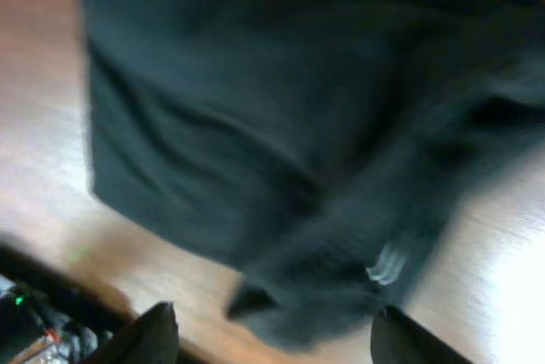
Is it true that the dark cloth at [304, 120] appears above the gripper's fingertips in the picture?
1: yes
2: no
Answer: 1
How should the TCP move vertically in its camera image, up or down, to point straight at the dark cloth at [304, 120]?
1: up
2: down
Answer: 1
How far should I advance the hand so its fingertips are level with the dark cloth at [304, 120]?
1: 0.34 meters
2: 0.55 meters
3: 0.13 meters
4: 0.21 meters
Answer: 3
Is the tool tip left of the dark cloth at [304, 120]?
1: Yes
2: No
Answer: 1
